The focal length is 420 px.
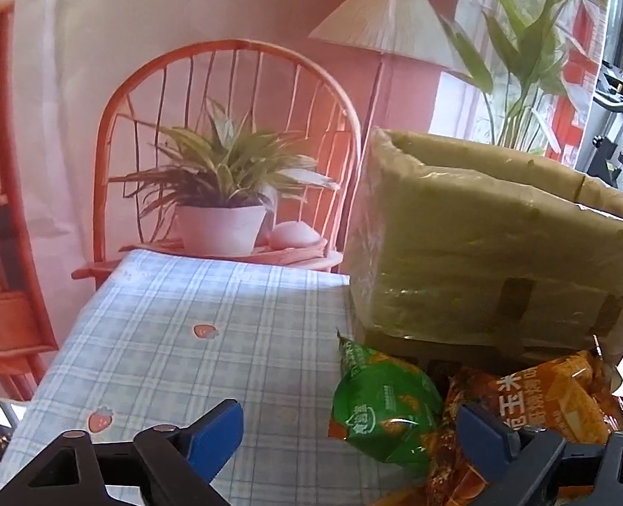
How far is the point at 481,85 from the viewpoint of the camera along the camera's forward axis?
635mm

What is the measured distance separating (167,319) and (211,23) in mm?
392

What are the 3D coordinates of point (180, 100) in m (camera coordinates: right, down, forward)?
(-0.185, -0.217, 0.533)

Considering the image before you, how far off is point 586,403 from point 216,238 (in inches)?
21.78

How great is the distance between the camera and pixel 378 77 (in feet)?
1.943

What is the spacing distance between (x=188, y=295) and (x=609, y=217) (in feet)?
1.543

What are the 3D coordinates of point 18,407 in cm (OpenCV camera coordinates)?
(-61.6, 28.9, 65.4)

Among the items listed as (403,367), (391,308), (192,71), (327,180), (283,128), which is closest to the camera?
(403,367)

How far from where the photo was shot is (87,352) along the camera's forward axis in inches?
15.41

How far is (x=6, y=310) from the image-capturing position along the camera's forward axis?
567mm

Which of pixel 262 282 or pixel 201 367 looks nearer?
pixel 201 367

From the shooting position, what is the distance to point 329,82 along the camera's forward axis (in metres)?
0.579

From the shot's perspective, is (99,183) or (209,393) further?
(99,183)

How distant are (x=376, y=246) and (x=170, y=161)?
37.5cm

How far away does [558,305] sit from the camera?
31.8cm

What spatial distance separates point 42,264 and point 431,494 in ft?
2.072

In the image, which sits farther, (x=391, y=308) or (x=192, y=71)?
(x=192, y=71)

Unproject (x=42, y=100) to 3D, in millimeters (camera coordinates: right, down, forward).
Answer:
(-377, -226, 465)

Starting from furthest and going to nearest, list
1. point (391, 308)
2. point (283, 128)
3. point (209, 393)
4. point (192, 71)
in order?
point (283, 128) → point (192, 71) → point (209, 393) → point (391, 308)

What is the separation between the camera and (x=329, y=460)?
1.029 feet

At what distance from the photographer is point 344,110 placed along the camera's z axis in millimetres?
606

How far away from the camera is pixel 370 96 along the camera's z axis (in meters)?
0.605

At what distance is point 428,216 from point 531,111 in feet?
1.816
